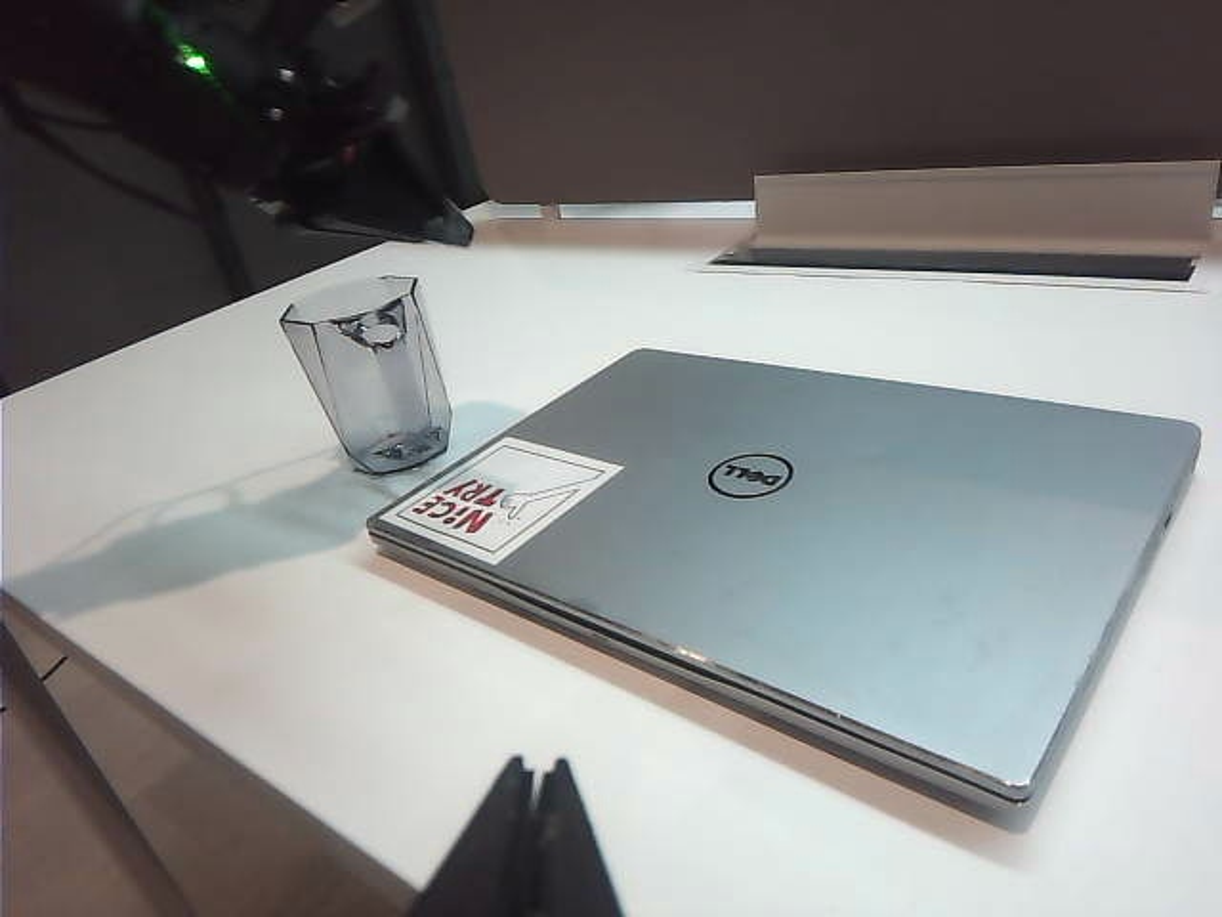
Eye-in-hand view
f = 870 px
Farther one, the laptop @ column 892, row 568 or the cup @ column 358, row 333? the cup
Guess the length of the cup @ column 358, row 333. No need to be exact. 117 millimetres
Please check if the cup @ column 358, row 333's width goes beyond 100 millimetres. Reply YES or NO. NO
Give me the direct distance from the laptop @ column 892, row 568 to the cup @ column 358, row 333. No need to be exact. 305 millimetres
